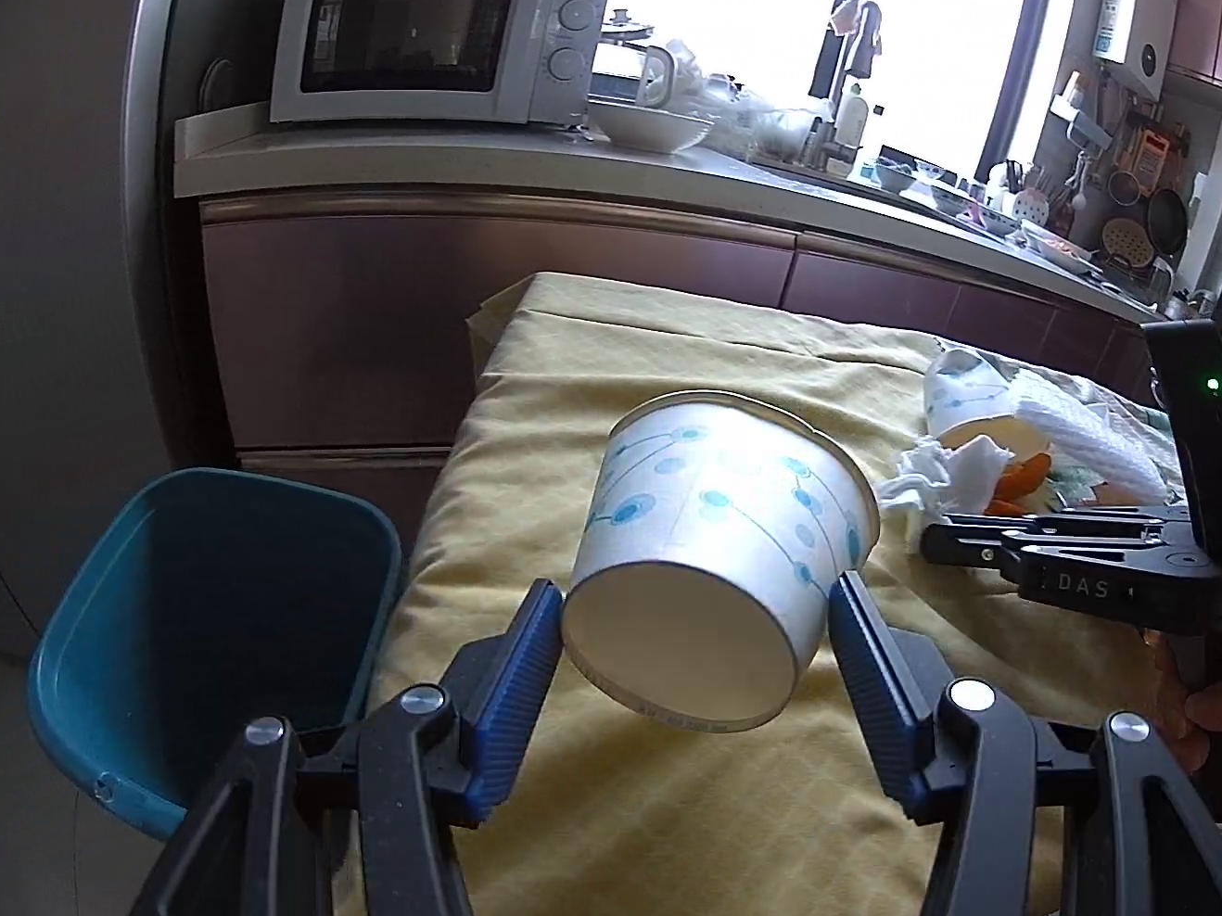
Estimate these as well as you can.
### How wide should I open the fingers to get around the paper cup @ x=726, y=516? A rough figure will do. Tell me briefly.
It's about 5 centimeters across.

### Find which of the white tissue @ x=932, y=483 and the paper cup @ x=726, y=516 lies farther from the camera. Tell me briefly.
The white tissue lies farther out.

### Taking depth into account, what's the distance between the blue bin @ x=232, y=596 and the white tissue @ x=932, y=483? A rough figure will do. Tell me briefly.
About 42 centimeters, straight-line.

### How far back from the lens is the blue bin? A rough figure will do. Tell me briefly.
I'd estimate 26 centimeters.

